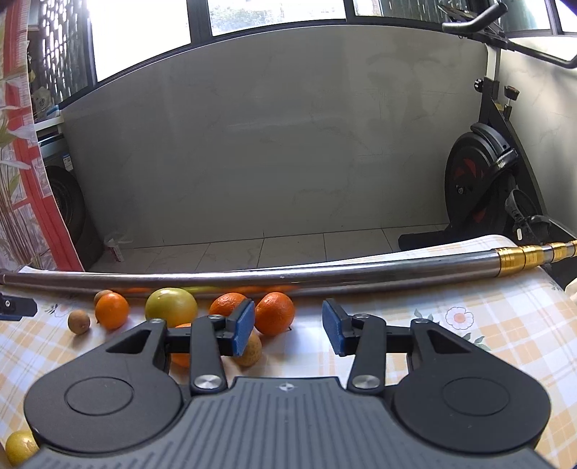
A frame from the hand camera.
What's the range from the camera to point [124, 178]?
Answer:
1.240 meters
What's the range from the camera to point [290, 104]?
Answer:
1.034 meters
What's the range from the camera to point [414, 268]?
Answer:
0.223 meters
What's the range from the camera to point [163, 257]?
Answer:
1.336 meters
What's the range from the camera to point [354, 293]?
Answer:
0.233 meters
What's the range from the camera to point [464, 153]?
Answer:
0.826 meters
